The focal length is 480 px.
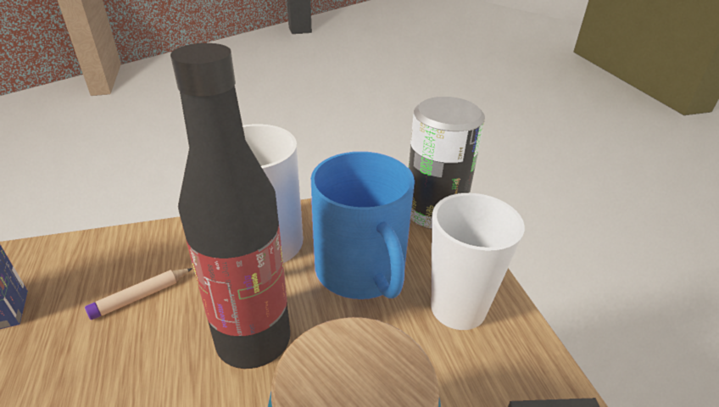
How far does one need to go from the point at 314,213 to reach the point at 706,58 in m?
2.300

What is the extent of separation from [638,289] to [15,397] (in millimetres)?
1398

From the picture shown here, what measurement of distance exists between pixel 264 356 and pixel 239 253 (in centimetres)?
10.6

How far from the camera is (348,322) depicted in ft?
0.846

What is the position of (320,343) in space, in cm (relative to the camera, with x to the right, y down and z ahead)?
(-2.0, 7.3, 24.7)

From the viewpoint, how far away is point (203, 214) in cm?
27.3

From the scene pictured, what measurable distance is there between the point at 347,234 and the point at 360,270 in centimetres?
4.0

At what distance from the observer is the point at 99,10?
7.287 feet

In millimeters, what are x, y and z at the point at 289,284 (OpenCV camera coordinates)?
(-63, 73, 428)

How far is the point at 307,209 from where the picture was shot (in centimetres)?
51.6

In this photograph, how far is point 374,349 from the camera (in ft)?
0.802

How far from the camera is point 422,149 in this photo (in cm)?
44.2

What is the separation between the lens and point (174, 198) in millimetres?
1582

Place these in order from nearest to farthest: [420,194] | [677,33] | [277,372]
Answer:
1. [277,372]
2. [420,194]
3. [677,33]

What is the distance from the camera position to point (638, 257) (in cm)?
140.3

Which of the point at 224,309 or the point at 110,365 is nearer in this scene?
the point at 224,309

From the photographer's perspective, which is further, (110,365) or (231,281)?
(110,365)

